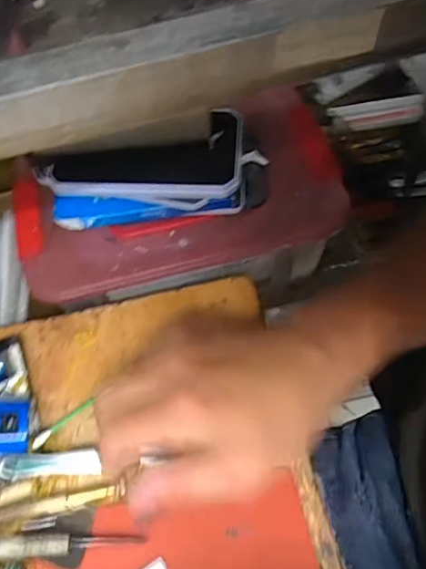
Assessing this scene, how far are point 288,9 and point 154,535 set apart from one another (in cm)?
31.2

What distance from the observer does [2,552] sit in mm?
319

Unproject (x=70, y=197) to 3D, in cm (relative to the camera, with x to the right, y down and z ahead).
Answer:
(-13.1, -8.0, 45.2)

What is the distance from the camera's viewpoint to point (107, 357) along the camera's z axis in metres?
0.395

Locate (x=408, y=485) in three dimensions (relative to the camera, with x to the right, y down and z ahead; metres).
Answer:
(0.165, 0.171, 0.483)

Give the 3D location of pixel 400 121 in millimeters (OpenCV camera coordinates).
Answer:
(202, -180, 583)

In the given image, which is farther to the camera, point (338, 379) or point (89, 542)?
point (89, 542)

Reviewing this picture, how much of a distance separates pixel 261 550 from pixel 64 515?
128 millimetres

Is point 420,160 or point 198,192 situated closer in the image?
point 198,192

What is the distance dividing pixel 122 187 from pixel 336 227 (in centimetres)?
19.5

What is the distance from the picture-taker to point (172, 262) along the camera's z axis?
0.466 m

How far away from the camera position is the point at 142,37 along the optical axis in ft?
0.742

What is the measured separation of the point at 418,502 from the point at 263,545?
0.195 meters

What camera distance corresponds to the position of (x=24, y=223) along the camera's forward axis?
492 mm

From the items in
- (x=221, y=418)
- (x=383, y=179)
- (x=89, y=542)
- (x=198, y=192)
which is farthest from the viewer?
(x=383, y=179)

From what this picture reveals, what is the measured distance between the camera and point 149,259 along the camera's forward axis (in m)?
0.467

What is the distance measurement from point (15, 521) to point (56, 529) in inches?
1.13

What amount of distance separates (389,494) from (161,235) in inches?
11.96

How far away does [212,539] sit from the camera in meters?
0.339

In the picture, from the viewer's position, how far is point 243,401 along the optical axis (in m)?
0.263

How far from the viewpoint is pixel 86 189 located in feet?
1.458

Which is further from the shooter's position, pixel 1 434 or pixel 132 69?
pixel 1 434

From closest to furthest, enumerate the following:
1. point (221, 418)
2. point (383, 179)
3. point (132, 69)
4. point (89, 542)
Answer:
point (132, 69), point (221, 418), point (89, 542), point (383, 179)
